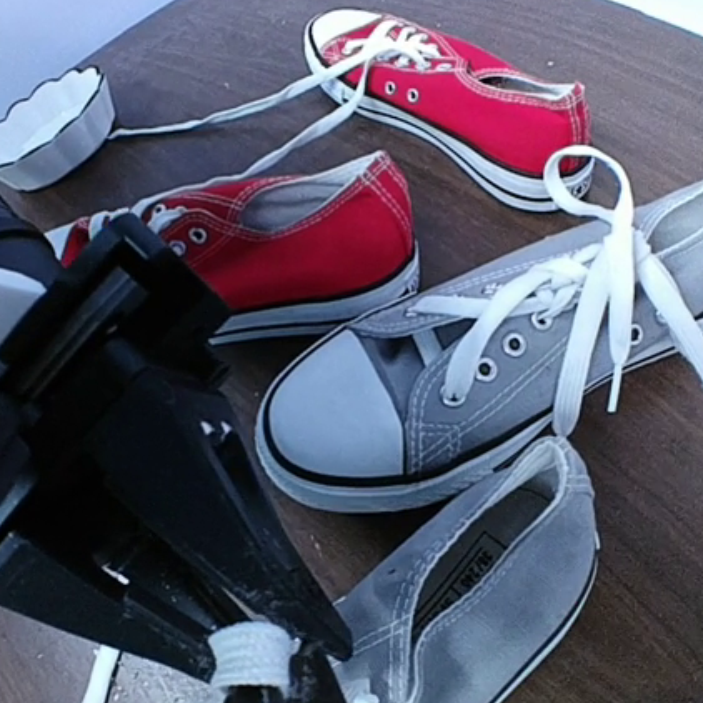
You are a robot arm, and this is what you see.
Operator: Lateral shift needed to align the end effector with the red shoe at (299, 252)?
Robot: right 0.8cm
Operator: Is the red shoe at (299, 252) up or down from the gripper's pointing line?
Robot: up
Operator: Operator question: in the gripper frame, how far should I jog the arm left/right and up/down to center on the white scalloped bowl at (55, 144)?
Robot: left 18.3cm, up 8.0cm
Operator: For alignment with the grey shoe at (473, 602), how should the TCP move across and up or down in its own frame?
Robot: right 6.1cm, down 4.9cm
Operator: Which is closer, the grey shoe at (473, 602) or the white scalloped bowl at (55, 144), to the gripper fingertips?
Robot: the grey shoe
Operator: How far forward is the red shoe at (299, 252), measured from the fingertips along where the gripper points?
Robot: 19.4cm
